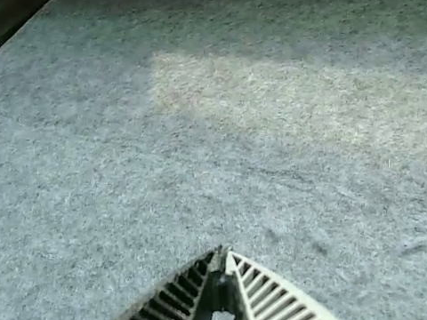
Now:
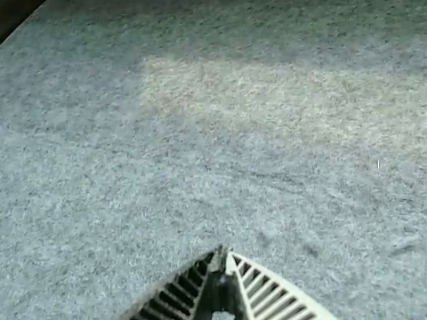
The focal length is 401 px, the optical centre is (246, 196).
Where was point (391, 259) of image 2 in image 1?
[402, 259]
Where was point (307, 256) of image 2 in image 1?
[316, 254]
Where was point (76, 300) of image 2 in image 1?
[84, 293]
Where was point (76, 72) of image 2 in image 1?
[86, 66]
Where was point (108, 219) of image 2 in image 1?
[117, 213]
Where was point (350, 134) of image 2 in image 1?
[360, 133]
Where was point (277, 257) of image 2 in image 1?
[286, 255]
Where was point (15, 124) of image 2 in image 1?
[25, 117]
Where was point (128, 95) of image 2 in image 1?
[138, 90]
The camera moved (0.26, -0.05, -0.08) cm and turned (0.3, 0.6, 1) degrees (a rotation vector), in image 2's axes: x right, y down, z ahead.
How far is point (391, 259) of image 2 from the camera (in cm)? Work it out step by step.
Same point in image 1: (402, 259)
Lens distortion: small
Corrected for the turn = (402, 259) rotated by (-0.3, -0.6, -1) degrees = (398, 258)
Disparity in x = 398 - 391 = 7 px, too small to triangulate
Depth by eye ~ 19.2 cm
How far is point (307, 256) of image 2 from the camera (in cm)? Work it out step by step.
Same point in image 1: (316, 254)
Lens distortion: small
Corrected for the turn = (316, 254) rotated by (-0.3, -0.6, -1) degrees = (313, 255)
Disparity in x = 313 - 307 = 6 px, too small to triangulate
Depth by eye ~ 20.4 cm
